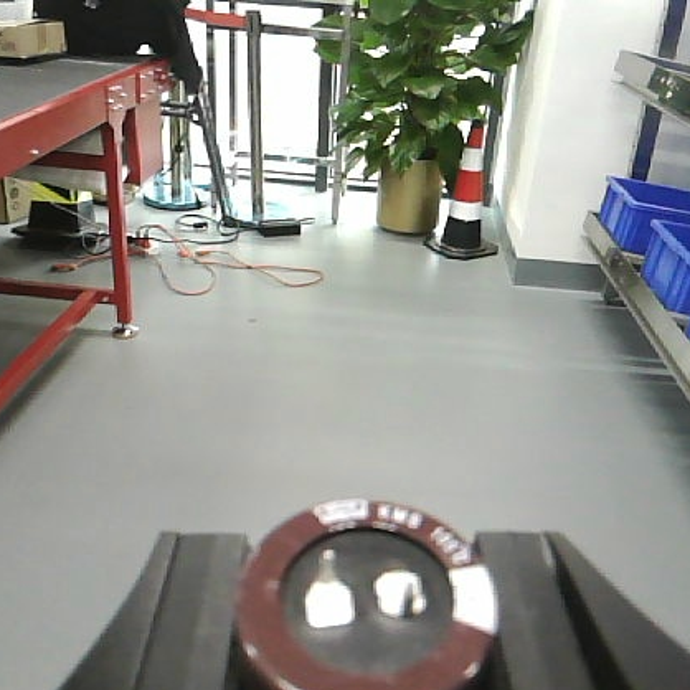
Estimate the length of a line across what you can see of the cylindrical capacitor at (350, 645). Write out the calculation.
True span ≈ 2.8 cm
Opposite edges: (241, 645), (491, 645)
Apparent span = 491 - 241 = 250 px
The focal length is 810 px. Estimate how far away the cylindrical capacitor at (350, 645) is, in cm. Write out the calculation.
Distance = focal length * true span / apparent span = 810 * 2.8 / 250 = 9.1 cm
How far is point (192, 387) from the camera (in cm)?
225.3
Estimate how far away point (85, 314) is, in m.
2.383
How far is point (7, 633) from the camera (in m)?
1.492
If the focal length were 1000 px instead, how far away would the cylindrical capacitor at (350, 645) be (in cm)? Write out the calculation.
Distance = focal length * true span / apparent span = 1000 * 2.8 / 250 = 11.2 cm
